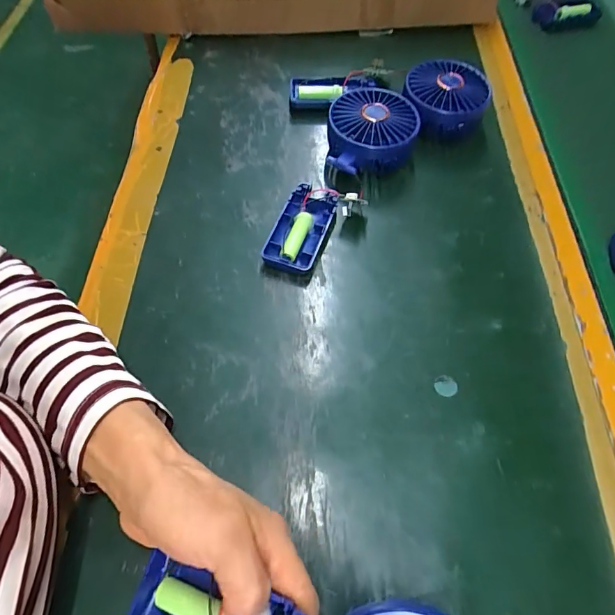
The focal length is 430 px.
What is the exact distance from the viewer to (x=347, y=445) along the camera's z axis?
0.303 metres

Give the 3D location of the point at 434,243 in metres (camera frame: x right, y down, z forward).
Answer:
(0.117, -0.059, 0.399)

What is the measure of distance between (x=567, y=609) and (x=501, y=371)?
0.496 feet

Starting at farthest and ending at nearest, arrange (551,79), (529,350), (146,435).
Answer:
(551,79)
(529,350)
(146,435)

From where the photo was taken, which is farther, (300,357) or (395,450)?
(300,357)

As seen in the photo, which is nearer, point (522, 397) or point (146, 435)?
point (146, 435)

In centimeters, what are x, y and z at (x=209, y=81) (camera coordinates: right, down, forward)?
(-11.5, -26.7, 51.2)

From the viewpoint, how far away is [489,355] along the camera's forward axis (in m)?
0.344

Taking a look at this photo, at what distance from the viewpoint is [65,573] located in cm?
26.2

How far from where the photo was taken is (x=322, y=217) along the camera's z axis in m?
0.407

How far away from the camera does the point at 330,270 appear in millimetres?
379

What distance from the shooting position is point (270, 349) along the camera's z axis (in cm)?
33.6

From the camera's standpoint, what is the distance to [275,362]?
1.089ft

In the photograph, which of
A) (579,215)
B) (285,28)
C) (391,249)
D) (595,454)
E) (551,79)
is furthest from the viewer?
(579,215)

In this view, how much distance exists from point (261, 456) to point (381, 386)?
10.2 cm

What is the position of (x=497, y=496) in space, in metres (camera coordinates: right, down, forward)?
(0.126, 0.125, 0.288)

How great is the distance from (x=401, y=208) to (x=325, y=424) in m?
0.236

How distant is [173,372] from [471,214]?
30.7 cm

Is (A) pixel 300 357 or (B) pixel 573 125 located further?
(B) pixel 573 125

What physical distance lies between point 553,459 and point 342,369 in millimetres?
157

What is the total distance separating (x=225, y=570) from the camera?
17.9cm

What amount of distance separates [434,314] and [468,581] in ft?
0.622

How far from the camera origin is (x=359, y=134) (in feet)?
1.334
